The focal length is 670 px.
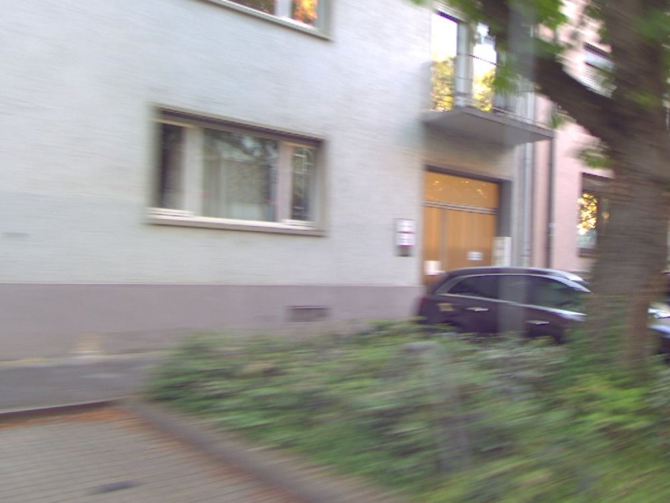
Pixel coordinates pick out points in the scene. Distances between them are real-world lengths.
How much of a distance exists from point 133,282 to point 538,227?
9349 millimetres

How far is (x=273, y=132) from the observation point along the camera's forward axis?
1039 centimetres

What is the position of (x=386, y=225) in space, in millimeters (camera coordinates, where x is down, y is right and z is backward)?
(-433, 912, -11832)

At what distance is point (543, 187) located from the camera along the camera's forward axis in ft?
48.5

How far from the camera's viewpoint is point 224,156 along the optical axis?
1040cm

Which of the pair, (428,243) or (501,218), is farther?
(501,218)

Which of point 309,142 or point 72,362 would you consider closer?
point 72,362

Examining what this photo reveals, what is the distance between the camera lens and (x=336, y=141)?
11.1 m

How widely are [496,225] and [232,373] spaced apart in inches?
376

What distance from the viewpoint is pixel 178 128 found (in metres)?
9.87

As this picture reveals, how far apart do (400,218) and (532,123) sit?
7.93 m

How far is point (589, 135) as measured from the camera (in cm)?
520

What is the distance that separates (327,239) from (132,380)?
4734mm

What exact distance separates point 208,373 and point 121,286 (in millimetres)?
3105

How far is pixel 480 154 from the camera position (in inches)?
535

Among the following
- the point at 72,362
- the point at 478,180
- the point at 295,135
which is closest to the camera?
the point at 72,362

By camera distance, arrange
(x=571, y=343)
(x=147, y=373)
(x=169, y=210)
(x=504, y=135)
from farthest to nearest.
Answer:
1. (x=504, y=135)
2. (x=169, y=210)
3. (x=147, y=373)
4. (x=571, y=343)

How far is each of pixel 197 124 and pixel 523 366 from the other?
6026 mm

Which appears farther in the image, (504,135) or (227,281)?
(504,135)

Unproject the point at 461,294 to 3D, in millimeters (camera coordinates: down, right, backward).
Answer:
(561, 1714, -8990)

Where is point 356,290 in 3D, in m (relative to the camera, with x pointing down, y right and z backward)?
(0.63, 0.37, -11.29)

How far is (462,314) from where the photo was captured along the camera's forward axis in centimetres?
880

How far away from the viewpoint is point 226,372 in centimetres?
595
